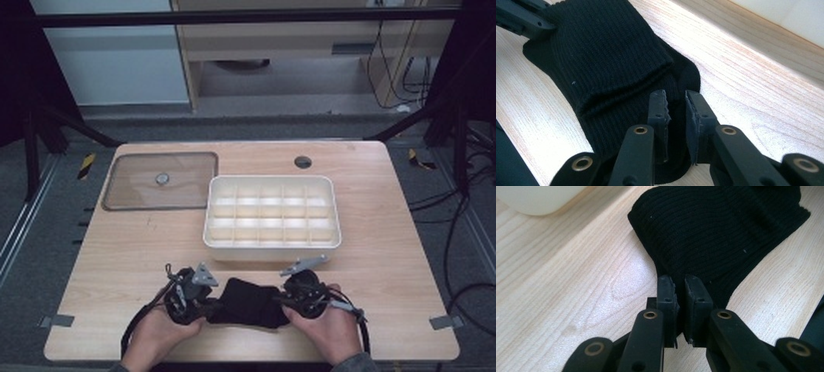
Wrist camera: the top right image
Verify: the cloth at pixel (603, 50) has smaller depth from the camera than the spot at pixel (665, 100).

no

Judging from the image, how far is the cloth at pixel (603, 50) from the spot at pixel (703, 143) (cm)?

approximately 9cm

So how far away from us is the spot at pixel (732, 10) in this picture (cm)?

approximately 14cm

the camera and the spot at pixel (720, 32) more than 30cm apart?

no

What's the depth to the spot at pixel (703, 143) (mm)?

approximately 67mm

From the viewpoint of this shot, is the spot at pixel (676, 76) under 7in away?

yes

